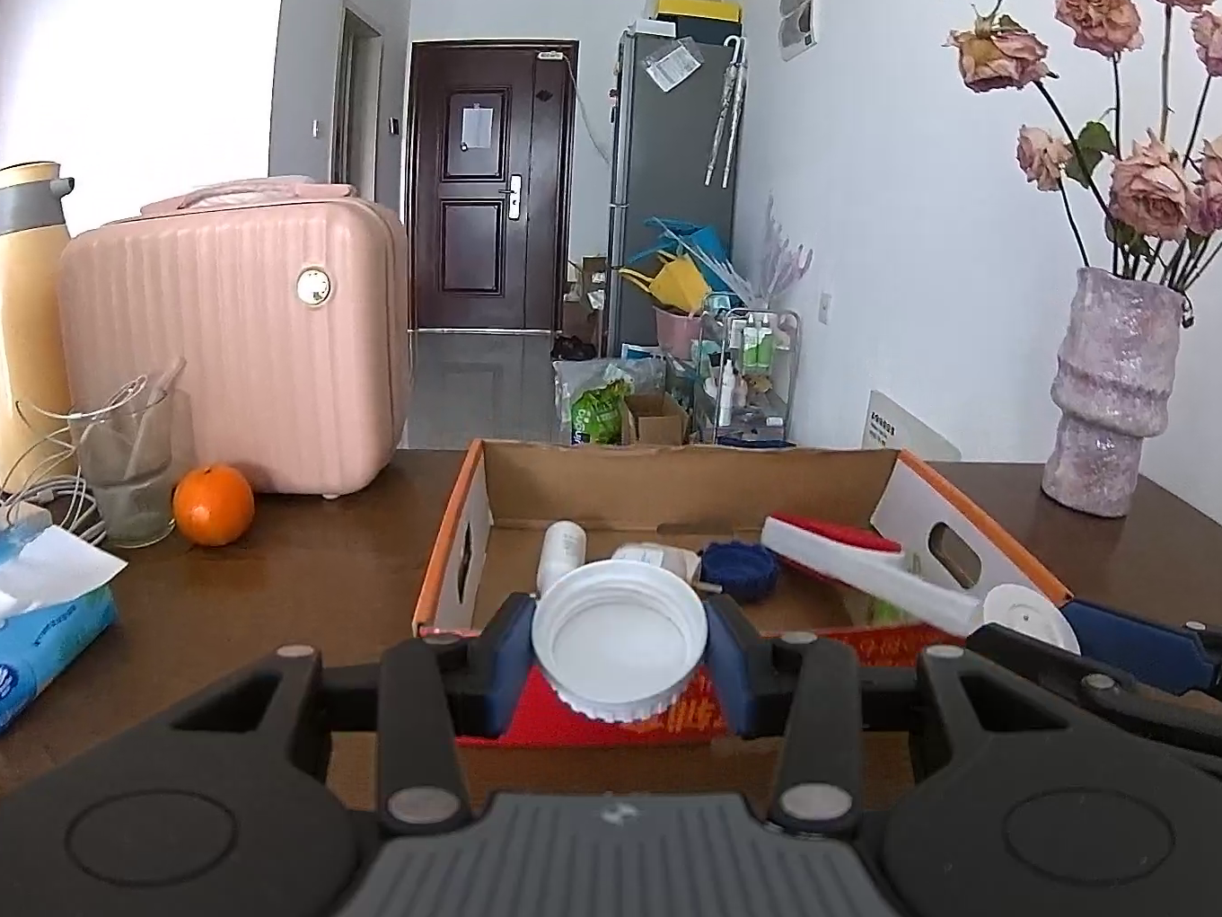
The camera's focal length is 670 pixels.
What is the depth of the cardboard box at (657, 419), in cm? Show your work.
Physical span ≈ 23.4 cm
Edge pixels: (622, 419), (688, 419)
Span in pixels = 688 - 622 = 66 px
Depth = focal length · physical span / span in pixels = 670 · 23.4 / 66 = 237.5 cm
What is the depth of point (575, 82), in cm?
419.2
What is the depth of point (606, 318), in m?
3.23
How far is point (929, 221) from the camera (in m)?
1.29
